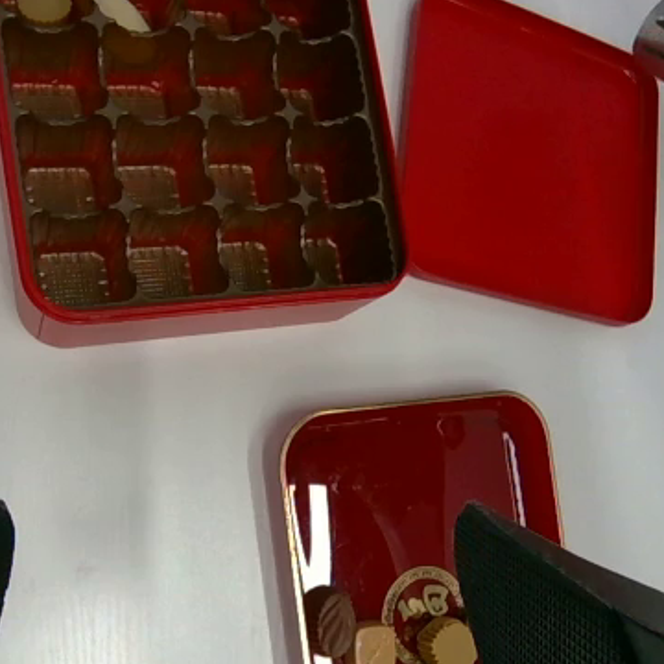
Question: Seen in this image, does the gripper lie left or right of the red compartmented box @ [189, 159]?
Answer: right

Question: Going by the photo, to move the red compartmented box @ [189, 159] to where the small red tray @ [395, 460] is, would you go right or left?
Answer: right

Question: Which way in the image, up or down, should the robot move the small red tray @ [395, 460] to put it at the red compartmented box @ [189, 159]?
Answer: up

